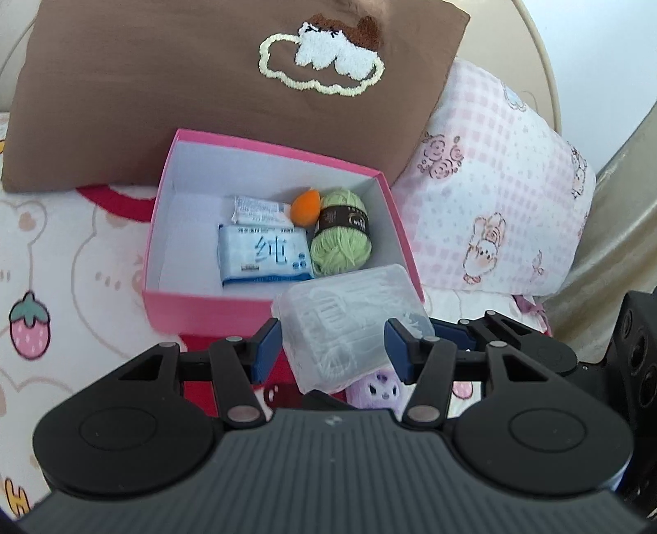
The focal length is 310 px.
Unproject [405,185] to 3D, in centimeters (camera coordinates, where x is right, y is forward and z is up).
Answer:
(11.9, 47.3, 10.8)

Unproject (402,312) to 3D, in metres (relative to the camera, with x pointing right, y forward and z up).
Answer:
(0.041, 0.172, -0.034)

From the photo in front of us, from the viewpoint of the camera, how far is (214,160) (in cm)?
35.3

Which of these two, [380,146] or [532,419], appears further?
[380,146]

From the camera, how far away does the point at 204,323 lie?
273mm

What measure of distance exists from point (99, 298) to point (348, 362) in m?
0.295

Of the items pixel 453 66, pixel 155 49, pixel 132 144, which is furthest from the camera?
pixel 453 66

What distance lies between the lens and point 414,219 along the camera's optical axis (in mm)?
457

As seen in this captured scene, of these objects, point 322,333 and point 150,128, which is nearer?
point 322,333

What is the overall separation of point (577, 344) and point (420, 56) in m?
0.959

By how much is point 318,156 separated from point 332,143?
0.085ft

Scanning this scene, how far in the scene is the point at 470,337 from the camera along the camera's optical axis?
0.182 meters

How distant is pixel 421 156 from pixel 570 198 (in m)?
0.436

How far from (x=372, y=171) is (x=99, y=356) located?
417mm

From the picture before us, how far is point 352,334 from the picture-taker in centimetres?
15.0

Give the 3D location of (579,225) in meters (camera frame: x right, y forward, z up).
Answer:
(0.658, 0.613, 0.072)

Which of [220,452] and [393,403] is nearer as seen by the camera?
[220,452]

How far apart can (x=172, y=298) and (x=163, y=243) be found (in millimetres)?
144

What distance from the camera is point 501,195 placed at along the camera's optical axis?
48.7 cm

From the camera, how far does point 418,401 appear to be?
0.213 feet

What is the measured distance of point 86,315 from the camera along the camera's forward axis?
0.250 metres

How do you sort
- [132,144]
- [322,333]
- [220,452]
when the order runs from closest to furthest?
[220,452], [322,333], [132,144]

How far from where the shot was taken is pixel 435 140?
437 millimetres
